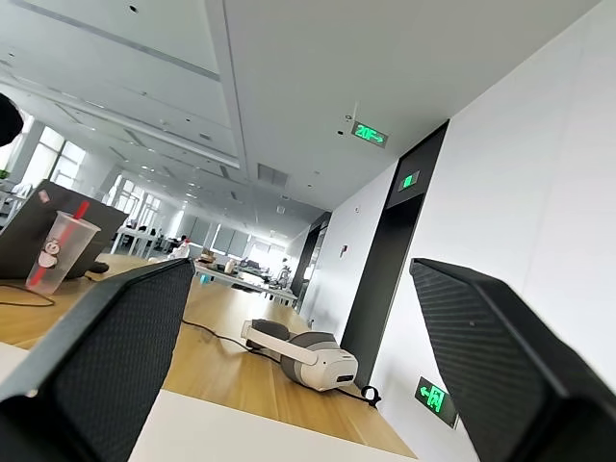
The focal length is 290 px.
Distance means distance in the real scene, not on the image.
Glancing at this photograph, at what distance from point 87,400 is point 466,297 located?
0.083 m

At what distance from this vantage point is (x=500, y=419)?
0.198 ft

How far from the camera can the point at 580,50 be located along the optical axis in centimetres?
127.5

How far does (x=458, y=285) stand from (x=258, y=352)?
0.698m

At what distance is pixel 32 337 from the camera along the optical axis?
1.407ft

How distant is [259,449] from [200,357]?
274mm

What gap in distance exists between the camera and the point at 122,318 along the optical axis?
6.6 cm

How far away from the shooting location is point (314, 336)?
62.1cm

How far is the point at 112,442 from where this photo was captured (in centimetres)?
6.2

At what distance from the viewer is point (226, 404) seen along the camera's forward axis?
16.89 inches

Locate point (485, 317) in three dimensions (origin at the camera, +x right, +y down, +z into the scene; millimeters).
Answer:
(40, 15, 64)

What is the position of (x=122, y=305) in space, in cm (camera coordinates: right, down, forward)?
(-4.1, 1.3, 6.6)

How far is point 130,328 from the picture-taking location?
68mm

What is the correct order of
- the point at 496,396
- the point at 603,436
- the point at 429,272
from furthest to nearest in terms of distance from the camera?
the point at 429,272, the point at 496,396, the point at 603,436

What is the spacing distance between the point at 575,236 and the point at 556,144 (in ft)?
1.535

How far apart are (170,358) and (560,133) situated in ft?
5.560

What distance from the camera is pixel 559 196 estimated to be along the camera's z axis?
3.738 ft

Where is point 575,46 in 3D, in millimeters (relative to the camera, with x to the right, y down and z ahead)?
(1249, -936, 1318)

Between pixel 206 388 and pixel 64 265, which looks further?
pixel 64 265

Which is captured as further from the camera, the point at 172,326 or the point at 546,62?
the point at 546,62

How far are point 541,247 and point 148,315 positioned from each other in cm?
142.7

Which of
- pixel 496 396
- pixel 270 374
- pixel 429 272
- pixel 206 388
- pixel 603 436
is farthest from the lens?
pixel 270 374
